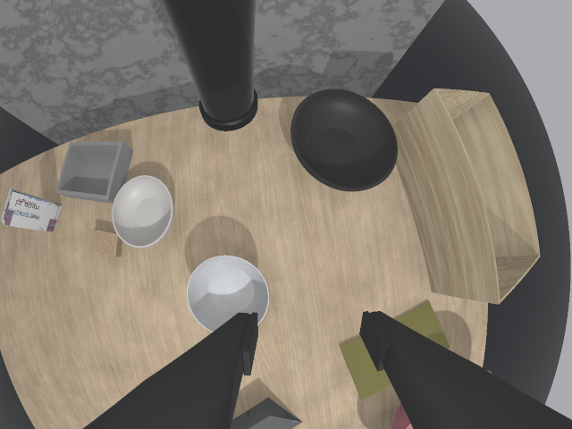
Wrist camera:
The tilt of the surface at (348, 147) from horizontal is 0 degrees.
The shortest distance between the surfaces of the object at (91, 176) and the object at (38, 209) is 23 mm.
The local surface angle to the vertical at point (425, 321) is 63 degrees.
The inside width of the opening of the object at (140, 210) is 92 mm.
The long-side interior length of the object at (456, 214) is 271 mm.
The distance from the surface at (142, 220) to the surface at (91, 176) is 130 mm.
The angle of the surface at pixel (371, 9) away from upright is 0 degrees.
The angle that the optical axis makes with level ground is 79 degrees.
